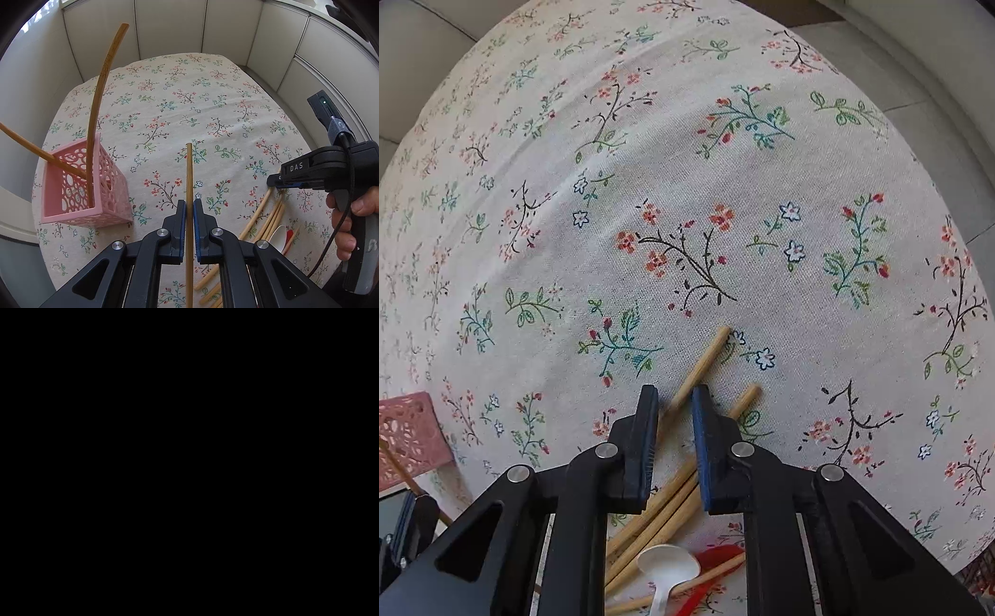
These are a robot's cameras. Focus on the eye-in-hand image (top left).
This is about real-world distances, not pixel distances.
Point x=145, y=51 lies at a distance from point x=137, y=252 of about 38 inches.
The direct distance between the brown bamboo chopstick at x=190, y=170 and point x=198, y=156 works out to 4 inches.
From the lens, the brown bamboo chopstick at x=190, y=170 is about 6 inches away.
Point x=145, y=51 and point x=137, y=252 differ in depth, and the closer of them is point x=137, y=252.
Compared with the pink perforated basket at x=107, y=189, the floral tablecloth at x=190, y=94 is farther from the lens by 7 inches.
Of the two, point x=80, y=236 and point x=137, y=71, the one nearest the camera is point x=80, y=236.
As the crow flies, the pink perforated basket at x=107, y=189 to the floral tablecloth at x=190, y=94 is 11 inches.
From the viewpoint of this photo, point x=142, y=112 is 11 inches away.
